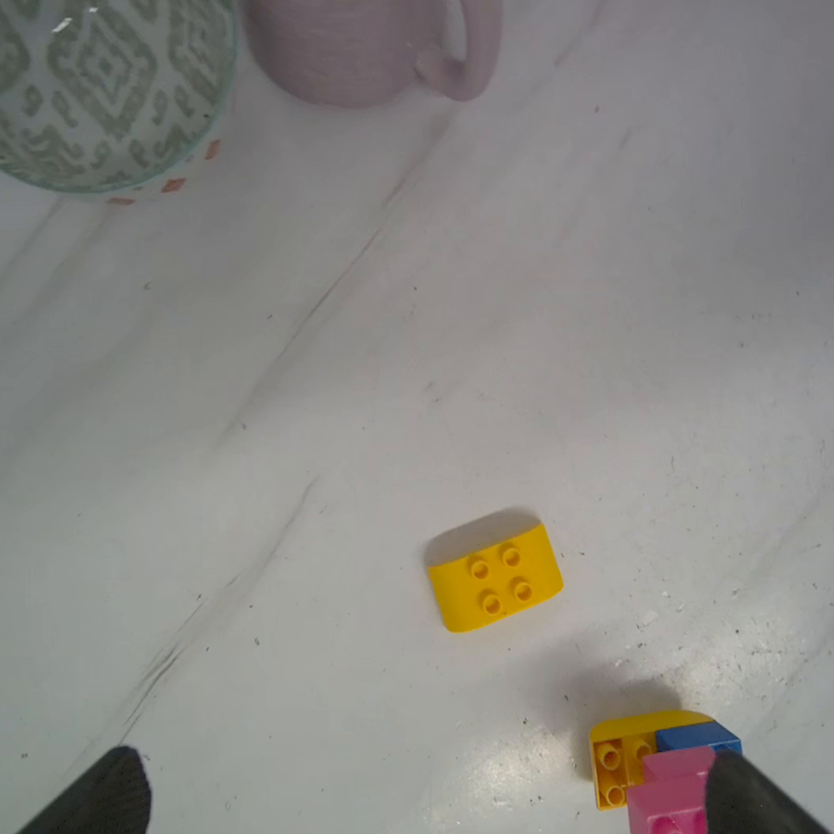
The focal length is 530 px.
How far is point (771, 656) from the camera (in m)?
0.277
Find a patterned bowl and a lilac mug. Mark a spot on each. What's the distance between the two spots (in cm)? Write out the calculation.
Patterned bowl: at (81, 90), depth ≈ 23.3 cm
Lilac mug: at (338, 50), depth ≈ 22.7 cm
Gap across the image ≈ 11.4 cm
Depth gap = 23.3 − 22.7 = 0.6 cm
Total distance = √(gap across the image² + depth gap²) = √(11.4² + 0.6²) = 11.4 cm
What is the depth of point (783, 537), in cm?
27.8
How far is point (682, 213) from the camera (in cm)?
27.5
